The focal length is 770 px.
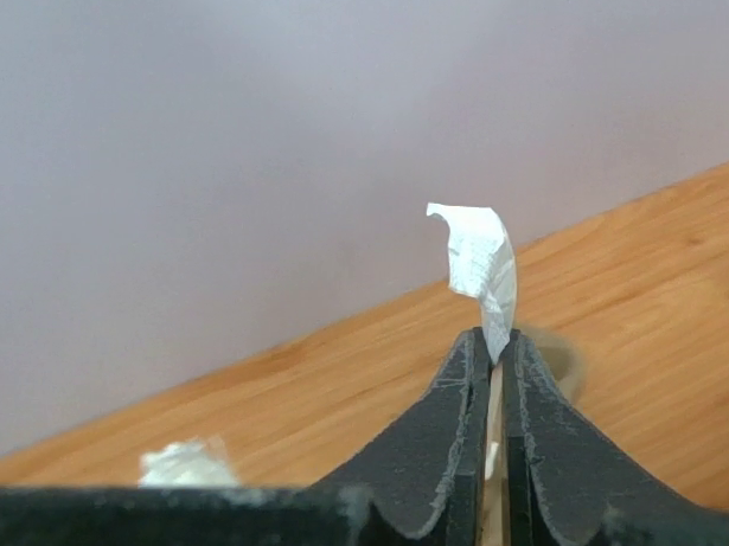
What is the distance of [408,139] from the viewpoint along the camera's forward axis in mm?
669

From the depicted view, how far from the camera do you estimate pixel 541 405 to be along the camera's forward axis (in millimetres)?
104

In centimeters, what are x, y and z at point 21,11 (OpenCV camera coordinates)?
(-20.4, -15.9, 50.4)

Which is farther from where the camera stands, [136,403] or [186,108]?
[136,403]

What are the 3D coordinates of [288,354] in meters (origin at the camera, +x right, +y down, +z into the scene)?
(-0.069, 0.078, 0.762)

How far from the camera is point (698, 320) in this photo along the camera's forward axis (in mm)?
707

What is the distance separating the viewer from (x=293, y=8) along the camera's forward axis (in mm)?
559

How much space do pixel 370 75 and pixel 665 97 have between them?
332 mm

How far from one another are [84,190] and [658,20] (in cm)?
51.1

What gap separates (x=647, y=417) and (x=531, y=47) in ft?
1.11

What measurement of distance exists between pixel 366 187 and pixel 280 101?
12.2cm

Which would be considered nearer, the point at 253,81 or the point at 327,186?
the point at 253,81

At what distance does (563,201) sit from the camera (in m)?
0.80

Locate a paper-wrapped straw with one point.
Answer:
(485,271)

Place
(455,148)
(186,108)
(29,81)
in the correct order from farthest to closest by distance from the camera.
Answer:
(455,148) > (186,108) > (29,81)

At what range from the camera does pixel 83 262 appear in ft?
2.08

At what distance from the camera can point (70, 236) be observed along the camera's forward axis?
0.62m

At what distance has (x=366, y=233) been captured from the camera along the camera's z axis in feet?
2.37
